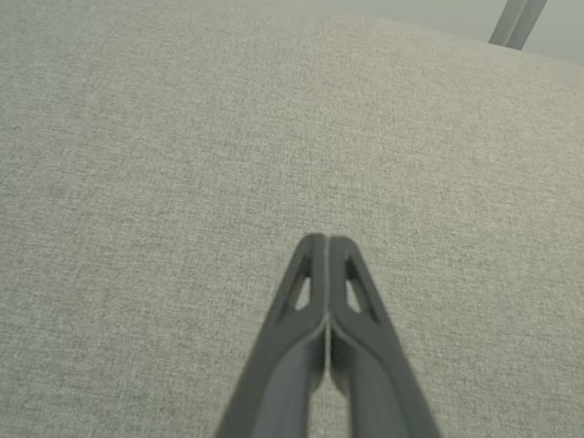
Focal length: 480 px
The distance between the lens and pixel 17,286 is 18.6 cm.
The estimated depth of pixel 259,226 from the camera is 22.2 cm.
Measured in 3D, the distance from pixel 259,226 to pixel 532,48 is 72.0 cm.
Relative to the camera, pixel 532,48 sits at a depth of 74.9 cm.
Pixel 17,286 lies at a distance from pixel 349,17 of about 34.5 cm.
